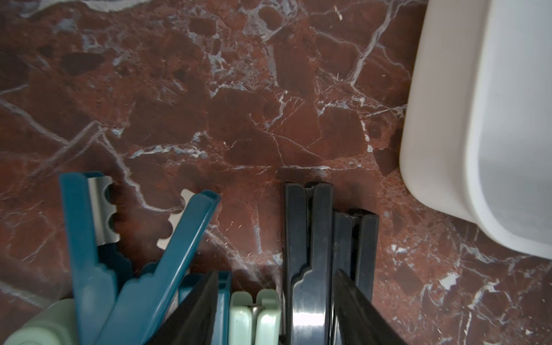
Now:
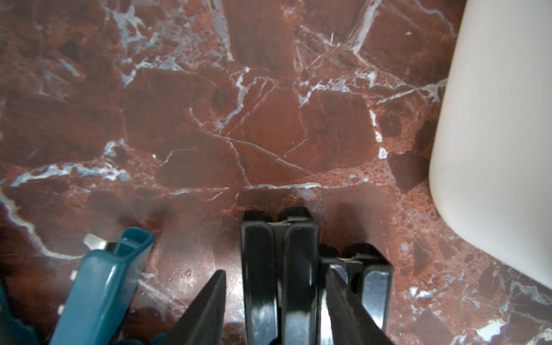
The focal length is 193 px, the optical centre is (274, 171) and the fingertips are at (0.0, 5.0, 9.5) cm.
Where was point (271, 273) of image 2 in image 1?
[303, 218]
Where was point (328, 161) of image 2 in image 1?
[335, 152]
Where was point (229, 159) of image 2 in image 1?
[272, 147]
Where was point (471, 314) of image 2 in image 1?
[435, 267]
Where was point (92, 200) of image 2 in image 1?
[180, 170]
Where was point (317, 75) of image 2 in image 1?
[328, 97]
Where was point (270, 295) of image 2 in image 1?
[302, 233]
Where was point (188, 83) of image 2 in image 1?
[250, 98]
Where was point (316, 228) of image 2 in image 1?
[332, 189]
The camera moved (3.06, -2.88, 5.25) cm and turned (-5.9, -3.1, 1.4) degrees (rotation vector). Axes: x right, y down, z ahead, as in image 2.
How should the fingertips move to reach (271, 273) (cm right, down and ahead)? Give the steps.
Match in image 1: (303, 218)
Lens distortion: small
Corrected for the turn = (303, 218) rotated by (5.9, 3.1, -1.4) degrees = (314, 197)
Disparity in y = 197 - 273 = -76 px
Pixels from centre = 197 - 171 = 26 px
Depth = (focal length * move down - pixels from centre * move ahead) / disparity = (193 * (-2.88) - 26 * 5.25) / (-76) = (-555.84 - 136.5) / (-76) = -692.34 / (-76) = 9.1 cm
Right of the camera ≈ -0.1 cm
Down from the camera ≈ 4.5 cm
From the fingertips = (right, down, depth) - fingertips = (-0.1, 4.5, 9.1) - (0.0, 5.0, 9.5) = (-0.1, -0.5, -0.4) cm
Between the fingers? yes
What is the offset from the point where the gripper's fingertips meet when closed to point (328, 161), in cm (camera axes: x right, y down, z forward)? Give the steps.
Match in image 1: (335, 152)
Lens distortion: small
Corrected for the turn = (335, 152) rotated by (5.9, 3.1, -1.4) degrees = (347, 129)
Disparity in y = 129 - 161 = -32 px
Pixels from centre = 129 - 171 = -42 px
Depth = (focal length * move down - pixels from centre * move ahead) / disparity = (193 * (-2.88) - (-42) * 5.25) / (-32) = (-555.84 - (-220.5)) / (-32) = -335.34 / (-32) = 10.5 cm
Right of the camera = (x - centre x) * depth / focal length = (328 - 274) * 10.5 / 193 = 2.9 cm
Down from the camera = (y - centre y) * depth / focal length = (161 - 171) * 10.5 / 193 = -0.5 cm
From the fingertips = (right, down, depth) - fingertips = (2.9, -0.5, 10.5) - (0.0, 5.0, 9.5) = (2.9, -5.5, 1.0) cm
Between the fingers? no
